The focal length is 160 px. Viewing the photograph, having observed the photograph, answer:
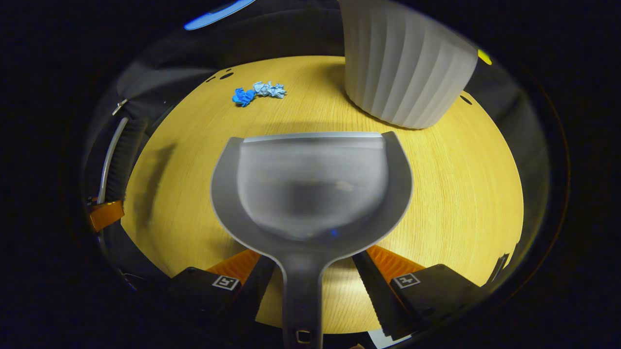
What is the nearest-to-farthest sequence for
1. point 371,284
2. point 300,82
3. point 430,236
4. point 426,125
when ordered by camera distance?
point 371,284 < point 430,236 < point 426,125 < point 300,82

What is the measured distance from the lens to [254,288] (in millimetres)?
68

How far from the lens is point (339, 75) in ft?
0.91

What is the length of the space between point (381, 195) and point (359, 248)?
0.07 meters

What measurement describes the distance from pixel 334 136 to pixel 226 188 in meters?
0.13

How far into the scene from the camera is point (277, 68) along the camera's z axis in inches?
12.93

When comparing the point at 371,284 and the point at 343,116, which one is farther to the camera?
the point at 343,116

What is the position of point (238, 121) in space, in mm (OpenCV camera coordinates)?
(-119, -99, 224)

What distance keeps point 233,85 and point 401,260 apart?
0.48m

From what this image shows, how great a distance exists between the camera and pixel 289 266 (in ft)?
0.30

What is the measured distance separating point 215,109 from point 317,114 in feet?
0.73

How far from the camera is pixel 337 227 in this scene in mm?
135

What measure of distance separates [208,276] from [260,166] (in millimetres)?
137

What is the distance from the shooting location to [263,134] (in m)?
0.20

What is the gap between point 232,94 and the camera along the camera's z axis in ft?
0.92

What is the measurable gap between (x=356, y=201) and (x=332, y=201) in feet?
0.08

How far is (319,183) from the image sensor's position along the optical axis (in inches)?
6.16

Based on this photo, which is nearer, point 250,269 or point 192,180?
point 250,269

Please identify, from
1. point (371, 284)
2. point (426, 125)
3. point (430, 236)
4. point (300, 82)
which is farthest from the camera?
point (300, 82)

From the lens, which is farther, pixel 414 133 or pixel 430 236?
pixel 414 133

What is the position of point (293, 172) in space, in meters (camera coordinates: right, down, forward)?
(-0.018, -0.003, 0.164)

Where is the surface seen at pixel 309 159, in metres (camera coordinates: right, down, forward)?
(-0.001, -0.018, 0.167)

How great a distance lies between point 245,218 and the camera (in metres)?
0.14
